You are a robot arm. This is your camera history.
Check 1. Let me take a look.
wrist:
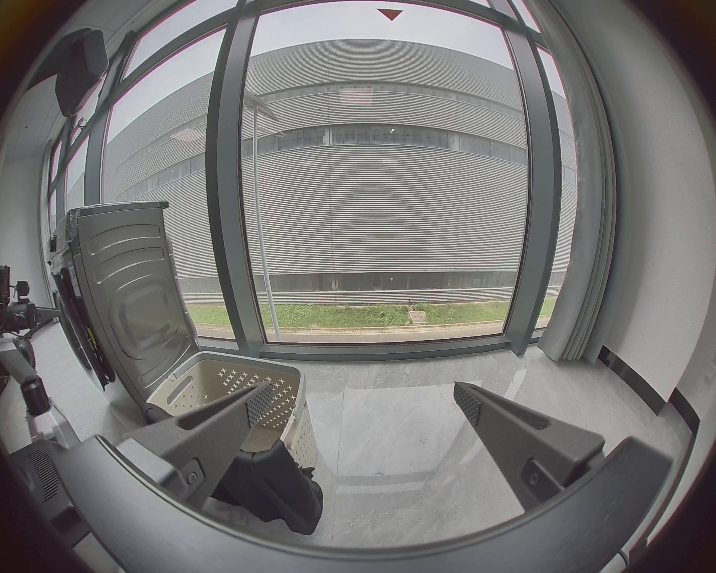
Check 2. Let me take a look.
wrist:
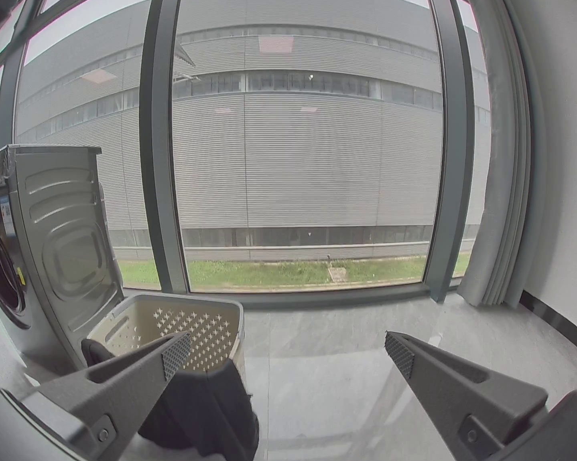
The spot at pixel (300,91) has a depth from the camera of 0.832 m.
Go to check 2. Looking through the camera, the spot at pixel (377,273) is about 1.134 m away.
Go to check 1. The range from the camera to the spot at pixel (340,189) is 0.759 m.
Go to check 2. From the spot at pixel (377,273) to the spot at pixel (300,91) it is 1.029 m.
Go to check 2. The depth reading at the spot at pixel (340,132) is 0.903 m.
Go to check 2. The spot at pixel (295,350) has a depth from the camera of 0.789 m.
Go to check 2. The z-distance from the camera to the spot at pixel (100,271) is 0.620 m.
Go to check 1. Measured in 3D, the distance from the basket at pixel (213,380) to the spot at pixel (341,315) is 0.622 m.
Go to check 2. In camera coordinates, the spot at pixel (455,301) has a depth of 1.026 m.
